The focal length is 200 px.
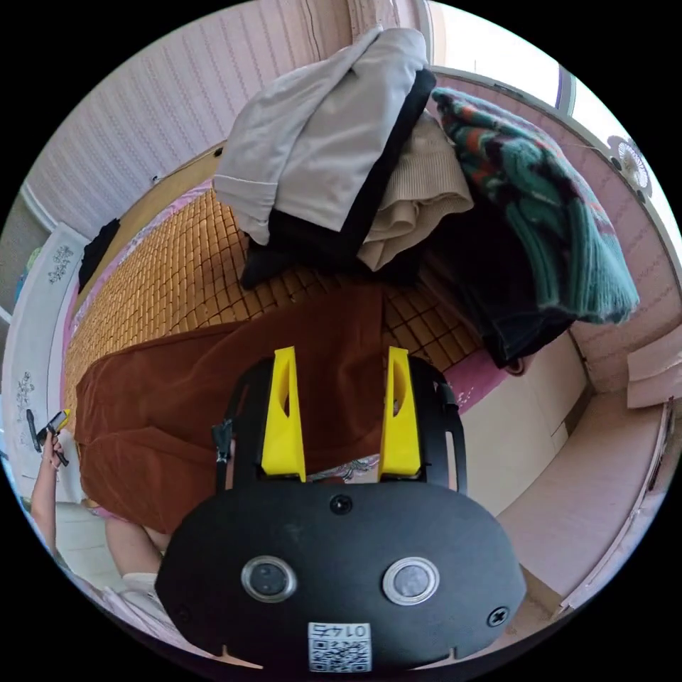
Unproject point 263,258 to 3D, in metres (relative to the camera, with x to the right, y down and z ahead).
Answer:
(-0.125, -0.143, 0.287)

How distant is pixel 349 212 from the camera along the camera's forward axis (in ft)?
0.562

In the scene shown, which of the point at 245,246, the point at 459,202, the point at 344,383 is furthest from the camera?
the point at 245,246

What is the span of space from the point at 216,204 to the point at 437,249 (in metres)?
0.597

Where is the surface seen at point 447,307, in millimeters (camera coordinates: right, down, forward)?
(145, -55, 247)

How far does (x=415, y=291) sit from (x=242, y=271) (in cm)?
28.9

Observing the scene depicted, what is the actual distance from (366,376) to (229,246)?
37.6 centimetres

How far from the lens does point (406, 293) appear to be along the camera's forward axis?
26.7cm

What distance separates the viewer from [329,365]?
0.237m

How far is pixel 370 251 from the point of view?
0.707ft

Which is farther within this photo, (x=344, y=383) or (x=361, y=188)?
(x=344, y=383)

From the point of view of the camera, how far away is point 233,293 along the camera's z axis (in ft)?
0.986

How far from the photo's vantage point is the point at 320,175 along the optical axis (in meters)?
0.149

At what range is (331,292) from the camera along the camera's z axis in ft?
0.881

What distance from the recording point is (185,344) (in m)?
0.273

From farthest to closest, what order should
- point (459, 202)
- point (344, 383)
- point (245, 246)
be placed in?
point (245, 246)
point (344, 383)
point (459, 202)

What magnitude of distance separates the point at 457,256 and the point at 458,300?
0.073m

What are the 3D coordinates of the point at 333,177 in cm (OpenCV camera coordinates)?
(-0.7, -16.1, 14.9)

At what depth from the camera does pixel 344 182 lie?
0.497 ft

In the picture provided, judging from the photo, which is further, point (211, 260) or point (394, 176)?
point (211, 260)

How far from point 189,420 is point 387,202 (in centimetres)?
37.8

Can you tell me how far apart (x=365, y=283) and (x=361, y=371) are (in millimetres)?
130
